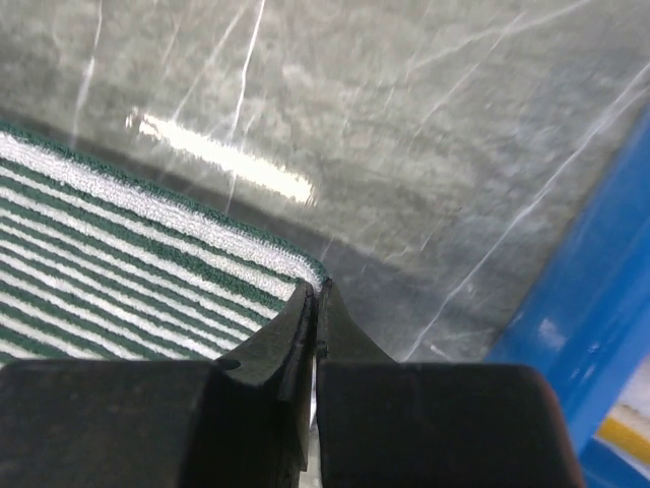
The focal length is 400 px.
Could you estimate how far the point at [108, 137] is from the camera? (in inches) Roughly is fine. -> 10
Distance of the point at [25, 192] from the lens? (in inches) Roughly is fine. -> 9
How far does the point at [205, 286] lie from the point of view of this shot? (in inches) Roughly is fine. -> 8
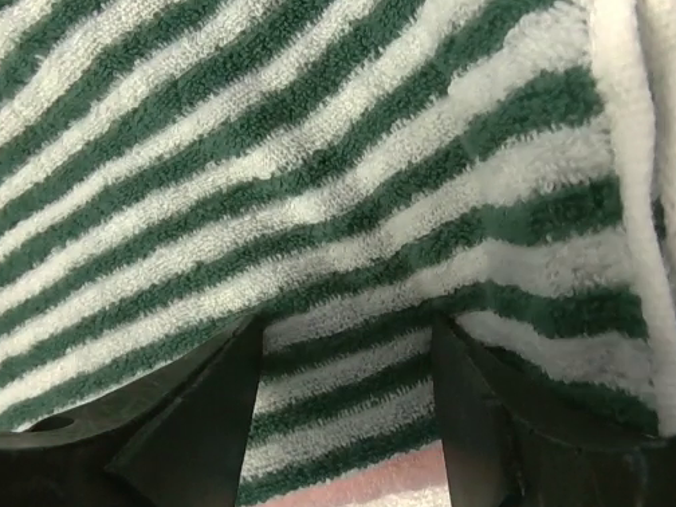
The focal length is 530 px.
Could you estimate how far the point at [315, 428] is from the camera? (in inches) Roughly is fine. -> 6
Distance of the point at [91, 38] from the lens? (in inches) Roughly is fine. -> 6
How far does the point at [409, 158] lie from the point of view of this shot? (in inches) Roughly is fine. -> 5
